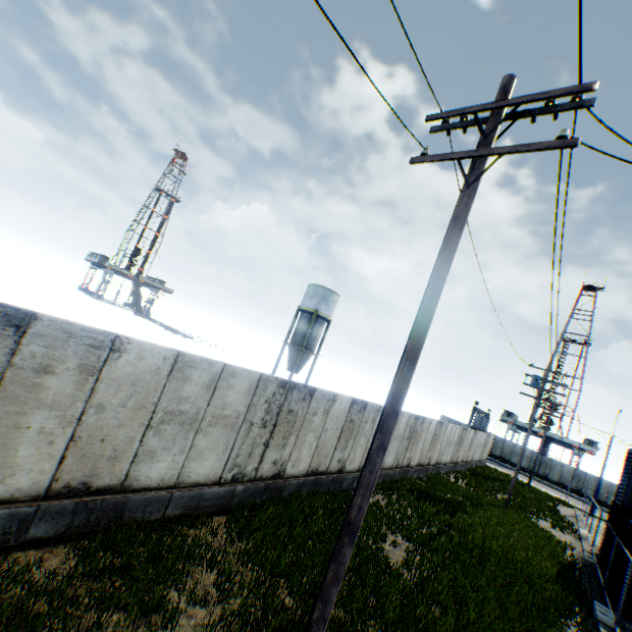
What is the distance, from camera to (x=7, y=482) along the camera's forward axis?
4976 mm

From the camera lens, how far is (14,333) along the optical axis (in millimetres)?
4703

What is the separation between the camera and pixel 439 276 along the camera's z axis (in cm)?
483

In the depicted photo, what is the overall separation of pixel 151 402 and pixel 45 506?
220cm

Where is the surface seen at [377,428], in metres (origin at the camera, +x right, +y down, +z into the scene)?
(0.88, 1.62, 4.65)

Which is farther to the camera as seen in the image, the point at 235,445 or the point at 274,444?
the point at 274,444

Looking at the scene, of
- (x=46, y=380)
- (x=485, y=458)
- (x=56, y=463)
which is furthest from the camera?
(x=485, y=458)

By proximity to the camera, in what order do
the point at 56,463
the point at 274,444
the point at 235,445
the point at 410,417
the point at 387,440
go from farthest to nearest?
the point at 410,417 → the point at 274,444 → the point at 235,445 → the point at 56,463 → the point at 387,440

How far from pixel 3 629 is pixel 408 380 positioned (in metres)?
5.71

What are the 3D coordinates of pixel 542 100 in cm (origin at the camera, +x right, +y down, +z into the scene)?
(327, -310, 477)

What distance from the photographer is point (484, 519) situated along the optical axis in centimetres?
1538

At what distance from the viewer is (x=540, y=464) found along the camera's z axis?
46.6m

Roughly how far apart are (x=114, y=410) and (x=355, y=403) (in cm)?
842

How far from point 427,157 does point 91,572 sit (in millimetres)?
8826

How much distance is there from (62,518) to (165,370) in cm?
295

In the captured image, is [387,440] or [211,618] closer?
[387,440]

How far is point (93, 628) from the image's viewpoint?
441 centimetres

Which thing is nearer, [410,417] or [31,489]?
[31,489]

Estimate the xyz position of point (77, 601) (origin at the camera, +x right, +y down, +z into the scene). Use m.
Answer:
(-3.50, 4.21, 4.71)

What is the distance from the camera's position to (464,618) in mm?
7206

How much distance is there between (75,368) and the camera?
5353 millimetres

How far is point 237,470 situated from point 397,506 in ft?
27.5

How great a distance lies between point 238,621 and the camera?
18.2ft
